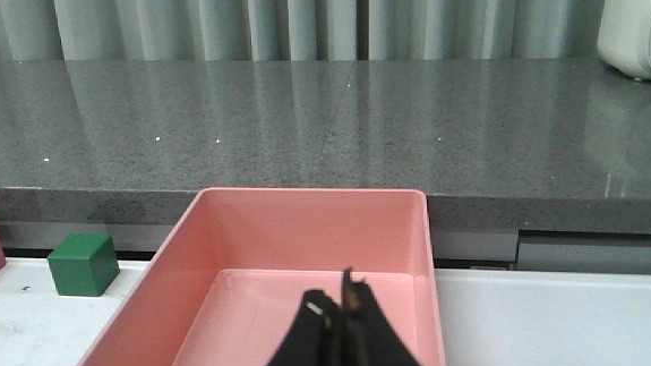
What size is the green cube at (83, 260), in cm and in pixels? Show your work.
Real size ≈ 6.6 cm
Opposite edges: (83, 233), (83, 295)
Apparent size = 295 − 233 = 62 px
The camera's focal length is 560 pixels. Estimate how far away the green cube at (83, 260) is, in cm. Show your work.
Distance from the camera = focal length × real size / apparent size = 560 × 6.6 / 62 = 59.6 cm
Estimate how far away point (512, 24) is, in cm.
114.1
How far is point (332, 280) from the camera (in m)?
0.609
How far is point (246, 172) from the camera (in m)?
0.661
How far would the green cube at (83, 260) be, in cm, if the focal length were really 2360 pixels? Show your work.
Distance from the camera = focal length × real size / apparent size = 2360 × 6.6 / 62 = 251.2 cm
